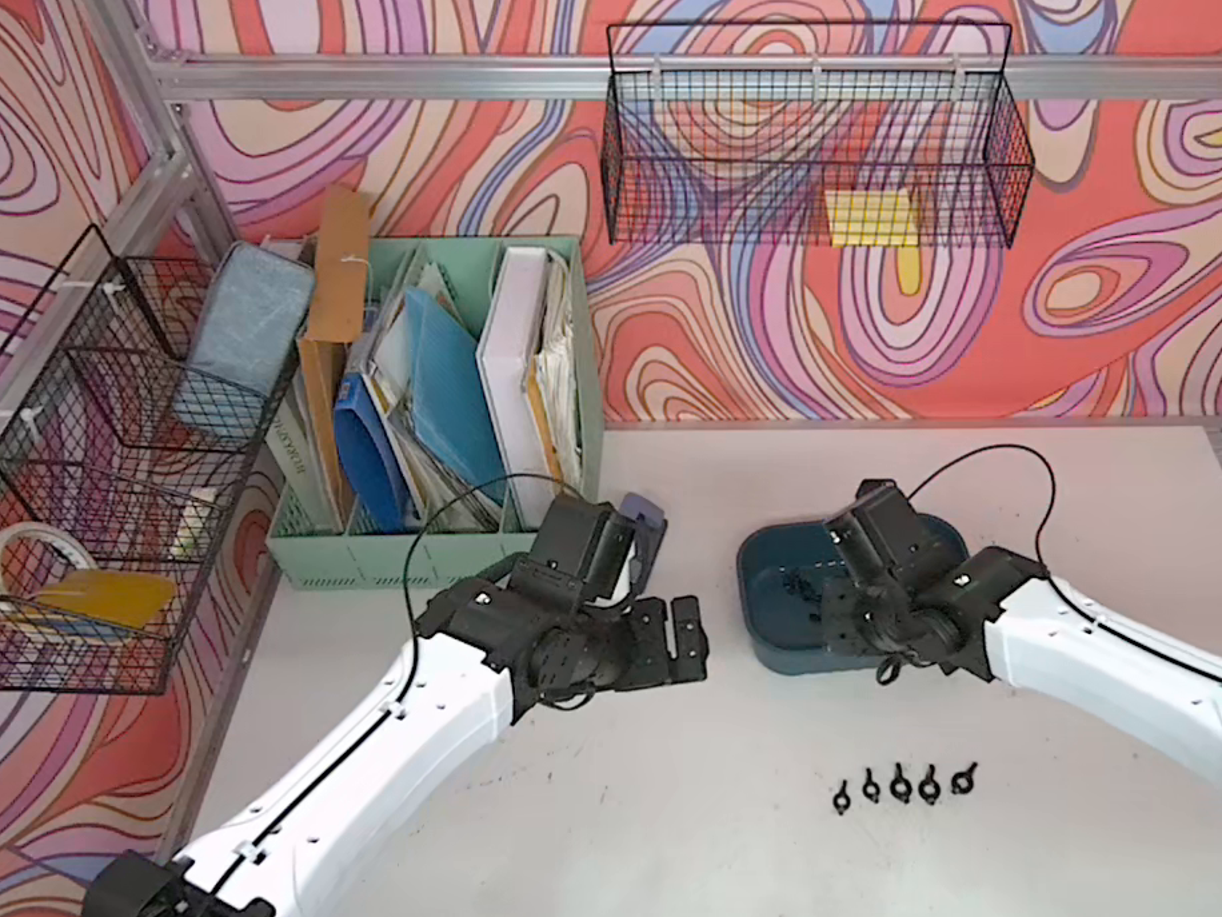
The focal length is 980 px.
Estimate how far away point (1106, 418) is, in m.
1.275
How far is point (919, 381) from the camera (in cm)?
122.3
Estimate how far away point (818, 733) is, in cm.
97.1
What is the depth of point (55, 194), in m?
0.807
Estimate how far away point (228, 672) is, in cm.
105.7
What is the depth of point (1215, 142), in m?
0.993
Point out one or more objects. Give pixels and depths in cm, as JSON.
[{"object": "brown cardboard folder", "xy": [339, 280], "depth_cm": 89.9}, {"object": "grey blue sponge pad", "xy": [263, 298], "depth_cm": 82.2}, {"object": "white tape roll", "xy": [83, 559], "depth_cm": 74.6}, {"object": "blue folder", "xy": [456, 430], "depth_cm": 97.9}, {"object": "yellow sticky note pad", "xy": [861, 224], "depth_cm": 84.4}, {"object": "yellow card in basket", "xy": [126, 599], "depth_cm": 68.8}]
